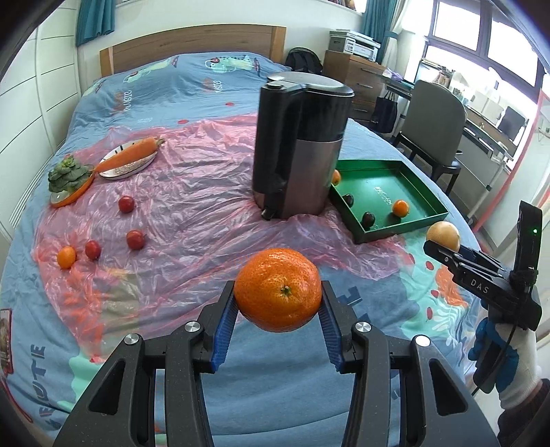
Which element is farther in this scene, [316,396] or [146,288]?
[146,288]

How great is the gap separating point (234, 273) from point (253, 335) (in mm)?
91

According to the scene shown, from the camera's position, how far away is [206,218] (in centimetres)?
34.9

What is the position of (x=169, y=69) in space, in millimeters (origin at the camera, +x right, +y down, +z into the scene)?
(-607, -921, 815)

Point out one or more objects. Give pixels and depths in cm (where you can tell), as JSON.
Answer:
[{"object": "orange dish", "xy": [78, 193]}, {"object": "pink plastic sheet", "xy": [193, 206], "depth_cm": 36.3}, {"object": "plate", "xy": [130, 168], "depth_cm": 42.4}, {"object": "small orange", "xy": [66, 257]}, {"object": "tray", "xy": [388, 231], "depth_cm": 35.1}]

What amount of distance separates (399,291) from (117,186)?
60.8cm

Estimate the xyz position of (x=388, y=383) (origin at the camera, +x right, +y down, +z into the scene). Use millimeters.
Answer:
(34, 46, 46)

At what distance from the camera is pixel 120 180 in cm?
39.8

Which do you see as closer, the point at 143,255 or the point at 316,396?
the point at 316,396

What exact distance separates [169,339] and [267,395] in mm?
202

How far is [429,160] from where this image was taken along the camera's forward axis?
972 mm

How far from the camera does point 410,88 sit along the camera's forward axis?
101.9 centimetres

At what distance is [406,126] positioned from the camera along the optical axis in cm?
105.5

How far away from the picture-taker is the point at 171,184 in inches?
15.33

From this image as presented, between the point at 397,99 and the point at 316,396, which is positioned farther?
the point at 397,99

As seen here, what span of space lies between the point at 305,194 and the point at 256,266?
0.261m

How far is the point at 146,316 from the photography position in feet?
0.760

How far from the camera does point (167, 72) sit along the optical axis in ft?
2.662
